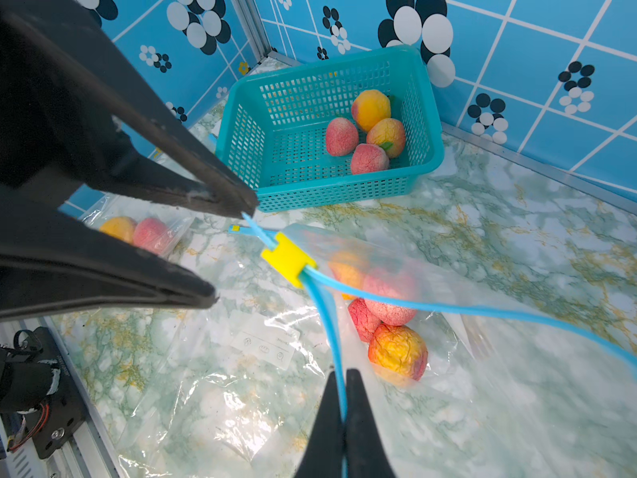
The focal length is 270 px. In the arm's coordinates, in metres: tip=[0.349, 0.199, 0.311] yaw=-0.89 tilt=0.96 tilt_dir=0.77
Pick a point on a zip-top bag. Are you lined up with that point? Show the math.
Zip-top bag: pixel (516, 351)
Spot straight below the gripper: (362, 387)
Offset right in the picture ≈ 0.201 m
Offset up in the picture ≈ 0.040 m
Picture right, in the arm's axes = (cos(yaw), sin(yaw)) = (cos(-0.89), sin(-0.89)) = (0.629, -0.777)
Picture up, in the arm's axes = (-sin(yaw), cos(yaw)) = (0.777, 0.629)
Move = offset right * picture right + offset up * picture up = 0.201 * (0.629, -0.777) + 0.040 * (0.777, 0.629) = (0.158, -0.131) m
Goal = tip + move = (0.349, 0.199) + (0.158, -0.131) = (0.507, 0.068) m
Distance to move = sqrt(0.158^2 + (-0.131)^2) = 0.205 m
Lined up (within 0.02 m)? 0.205 >= 0.02, so no
